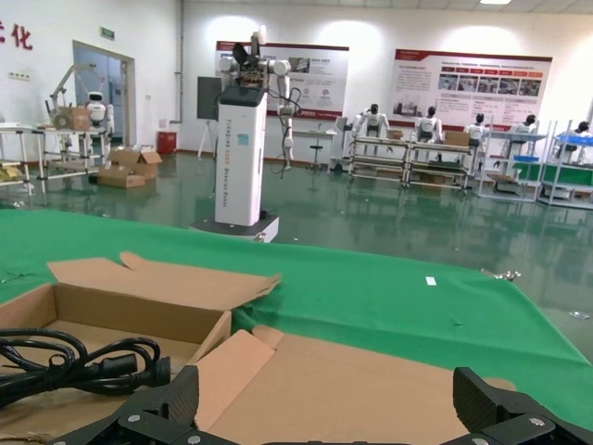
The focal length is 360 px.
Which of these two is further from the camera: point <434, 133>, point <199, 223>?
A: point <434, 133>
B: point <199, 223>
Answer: A
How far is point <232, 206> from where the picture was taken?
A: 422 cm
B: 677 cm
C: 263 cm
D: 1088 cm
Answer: C
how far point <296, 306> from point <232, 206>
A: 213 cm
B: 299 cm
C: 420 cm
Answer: A
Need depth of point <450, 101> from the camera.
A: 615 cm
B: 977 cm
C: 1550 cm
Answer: A
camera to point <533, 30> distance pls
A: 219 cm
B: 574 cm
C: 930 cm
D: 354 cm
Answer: B
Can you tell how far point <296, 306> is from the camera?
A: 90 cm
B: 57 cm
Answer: B
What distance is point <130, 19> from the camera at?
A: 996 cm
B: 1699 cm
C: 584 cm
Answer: C
